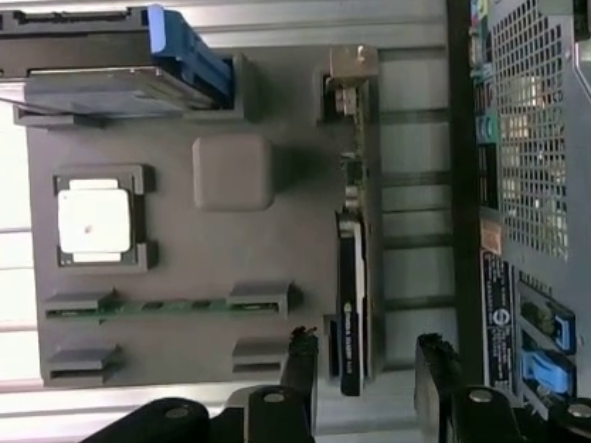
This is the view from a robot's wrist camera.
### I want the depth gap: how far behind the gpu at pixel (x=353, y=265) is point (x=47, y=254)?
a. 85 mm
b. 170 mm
a.

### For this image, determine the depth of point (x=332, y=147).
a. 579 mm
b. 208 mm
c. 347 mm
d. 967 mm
c.

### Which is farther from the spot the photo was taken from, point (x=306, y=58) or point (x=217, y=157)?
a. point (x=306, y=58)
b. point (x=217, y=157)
a.

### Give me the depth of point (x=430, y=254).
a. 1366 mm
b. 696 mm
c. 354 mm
c.

